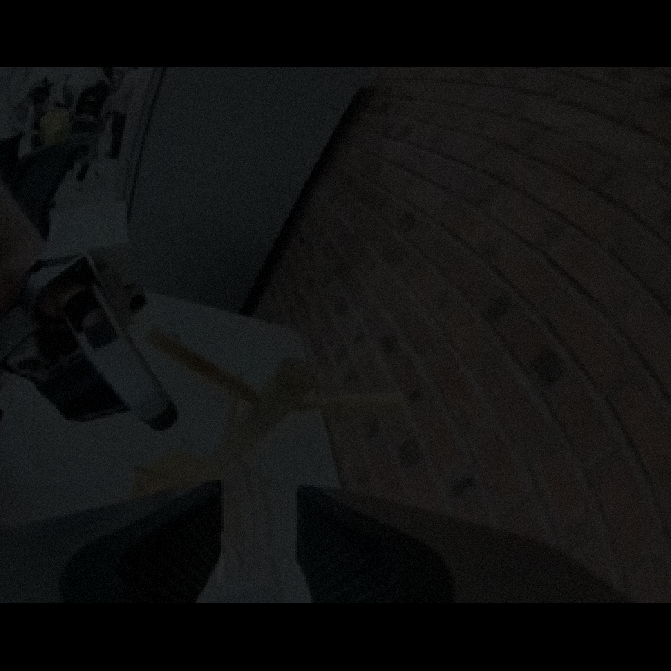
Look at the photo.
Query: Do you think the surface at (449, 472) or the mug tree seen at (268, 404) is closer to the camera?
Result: The nearer one is the mug tree seen at (268, 404).
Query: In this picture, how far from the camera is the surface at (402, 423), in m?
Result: It's about 0.447 m away.
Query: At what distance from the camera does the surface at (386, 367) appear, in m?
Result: Around 0.505 m.
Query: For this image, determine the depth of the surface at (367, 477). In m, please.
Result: Estimated at 0.465 m.
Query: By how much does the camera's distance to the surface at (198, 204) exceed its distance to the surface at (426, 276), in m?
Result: The gap is 0.222 m.
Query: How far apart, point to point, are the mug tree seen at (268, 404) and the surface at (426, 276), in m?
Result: About 0.422 m apart.
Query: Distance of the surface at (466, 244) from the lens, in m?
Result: It's roughly 0.425 m from the lens.
